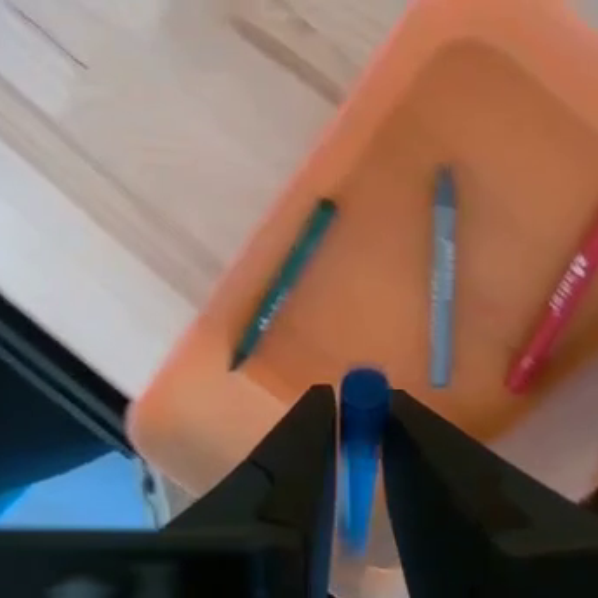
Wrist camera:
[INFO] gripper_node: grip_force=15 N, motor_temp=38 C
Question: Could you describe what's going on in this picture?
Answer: A dark two-fingered gripper is holding a blue stick-like object over an orange tray. Several crayon-like sticks in different colours lie in the tray, which sits on a pale wood-grained surface.

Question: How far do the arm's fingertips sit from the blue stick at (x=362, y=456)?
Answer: That's about 0.4 in.

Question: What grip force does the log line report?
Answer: The log reports a grip force of 15 N.

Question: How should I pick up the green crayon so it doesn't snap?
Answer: Grip it gently around the middle.

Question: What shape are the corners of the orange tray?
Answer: The tray's corners are rounded.

